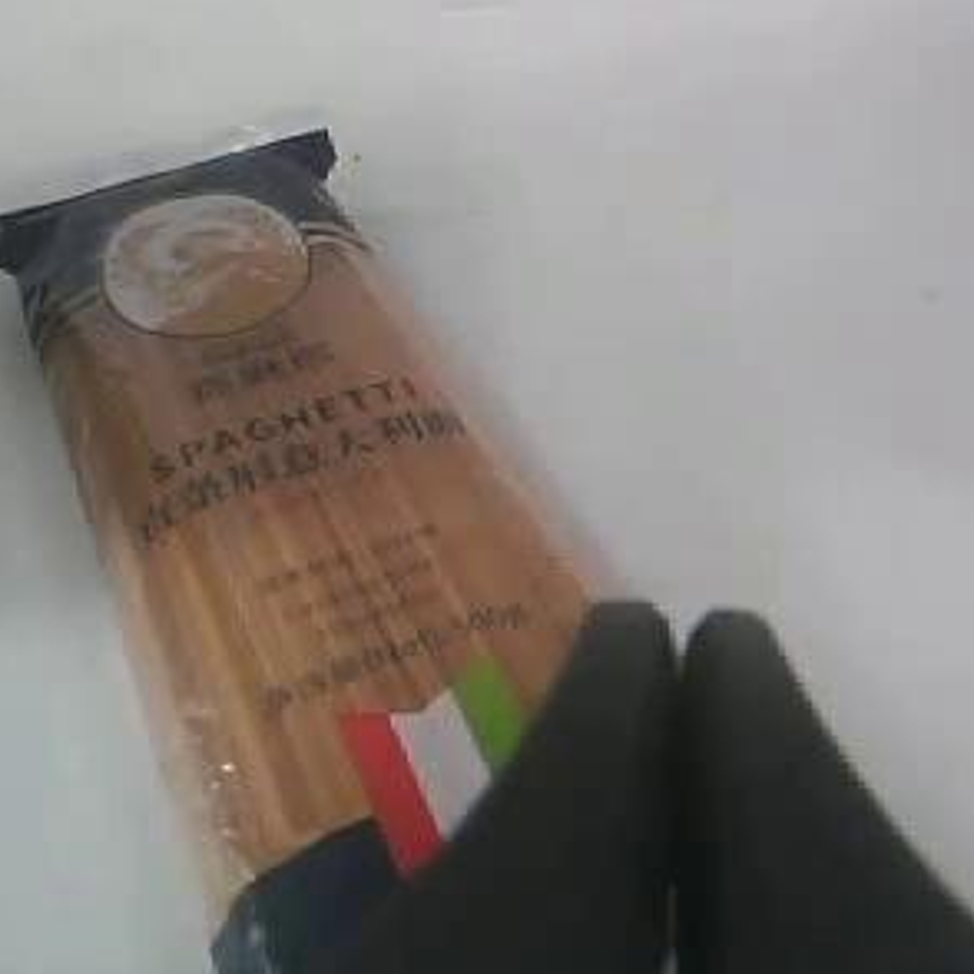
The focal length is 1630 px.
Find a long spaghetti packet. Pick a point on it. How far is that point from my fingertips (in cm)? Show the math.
Where the fingertips would meet: pixel (668, 729), depth ≈ 12.0 cm
Long spaghetti packet: pixel (352, 597), depth ≈ 32.1 cm
Ahead = object depth - fingertip depth = 32.1 - 12.0 = 20.1 cm
Right of the fingertips ≈ -6.3 cm
Down from the fingertips ≈ 2.8 cm
Distance = sqrt(ahead^2 + right^2 + down^2) = sqrt(20.1^2 + (-6.3)^2 + 2.8^2) = 21.2 cm
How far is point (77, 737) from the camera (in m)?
0.33
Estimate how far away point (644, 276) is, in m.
0.46
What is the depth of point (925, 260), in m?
0.46
